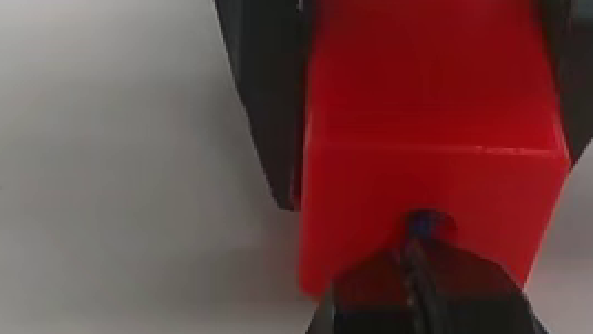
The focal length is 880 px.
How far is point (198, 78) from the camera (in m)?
0.139
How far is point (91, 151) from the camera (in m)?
0.128
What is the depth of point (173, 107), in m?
0.134
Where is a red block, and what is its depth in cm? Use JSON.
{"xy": [430, 111], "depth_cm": 9.3}
